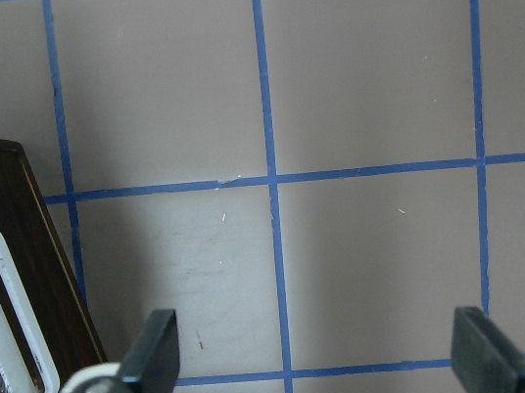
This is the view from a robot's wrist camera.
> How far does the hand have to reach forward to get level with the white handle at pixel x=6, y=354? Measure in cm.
About 19.1cm
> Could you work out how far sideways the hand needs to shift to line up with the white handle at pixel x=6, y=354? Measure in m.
Left by 0.242m
